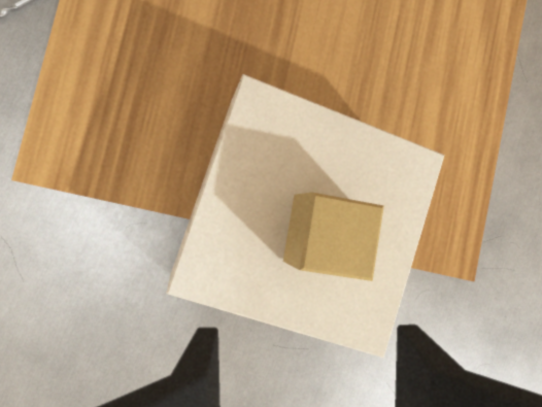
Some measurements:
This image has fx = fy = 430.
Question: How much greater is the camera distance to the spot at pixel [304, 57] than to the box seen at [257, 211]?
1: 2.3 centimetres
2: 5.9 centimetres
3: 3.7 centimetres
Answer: 2

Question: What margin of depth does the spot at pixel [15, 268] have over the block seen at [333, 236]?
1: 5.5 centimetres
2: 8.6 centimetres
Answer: 1

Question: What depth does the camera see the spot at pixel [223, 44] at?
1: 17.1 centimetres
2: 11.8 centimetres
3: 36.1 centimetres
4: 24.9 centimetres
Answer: 4

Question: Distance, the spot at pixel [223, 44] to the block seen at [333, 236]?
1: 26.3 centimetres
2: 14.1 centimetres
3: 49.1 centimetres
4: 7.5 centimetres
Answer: 2

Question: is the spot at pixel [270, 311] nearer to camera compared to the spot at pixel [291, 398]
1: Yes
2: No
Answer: 1

